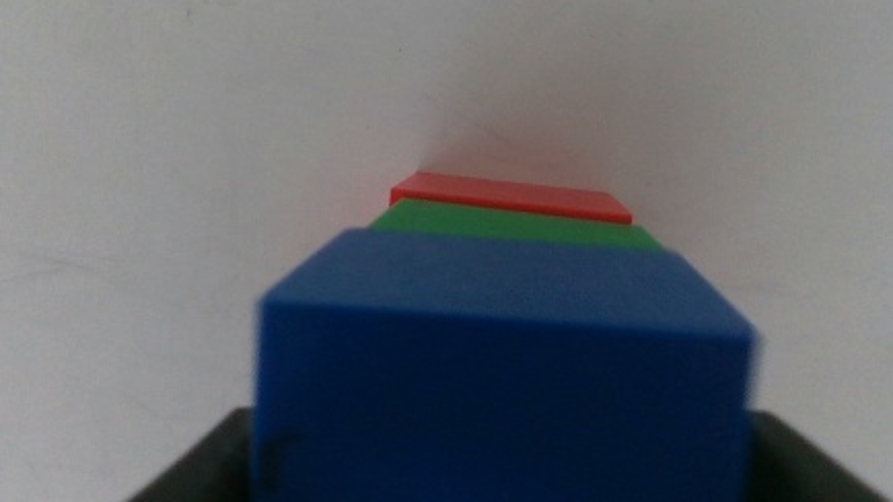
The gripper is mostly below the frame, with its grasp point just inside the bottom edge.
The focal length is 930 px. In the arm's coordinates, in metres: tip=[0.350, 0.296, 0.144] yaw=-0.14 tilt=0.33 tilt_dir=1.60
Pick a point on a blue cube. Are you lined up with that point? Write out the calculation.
Blue cube: pixel (507, 416)
Going straight down, the gripper lands at: (488, 486)
Error right in the image ~ 0.002 m
Error up in the image ~ 0.013 m
Image right, in the arm's axes = (cos(yaw), sin(yaw)) = (cos(-0.14), sin(-0.14)) = (0.990, -0.140)
Image up, in the arm's axes = (-sin(yaw), cos(yaw)) = (0.140, 0.990)
Move = error right * image right + error up * image up = 0.002 * (0.990, -0.140) + 0.013 * (0.140, 0.990) = (0.004, 0.013) m
New position = tip + move = (0.350, 0.296) + (0.004, 0.013) = (0.354, 0.309) m
Length of the move = sqrt(0.004**2 + 0.013**2) = 0.014 m
Lined up (within 0.02 m)? 0.014 < 0.02, so yes
